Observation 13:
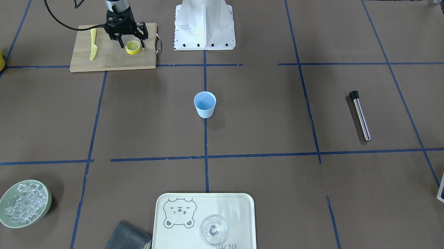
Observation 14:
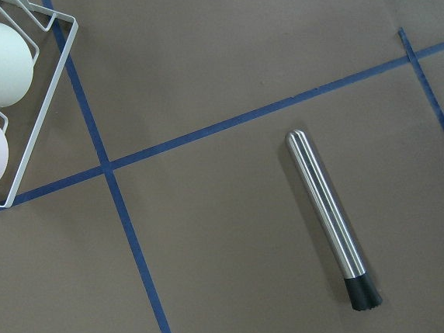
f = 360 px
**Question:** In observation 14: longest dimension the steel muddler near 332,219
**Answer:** 8.4 in.

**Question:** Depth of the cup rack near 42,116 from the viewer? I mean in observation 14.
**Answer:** 16.0 in.

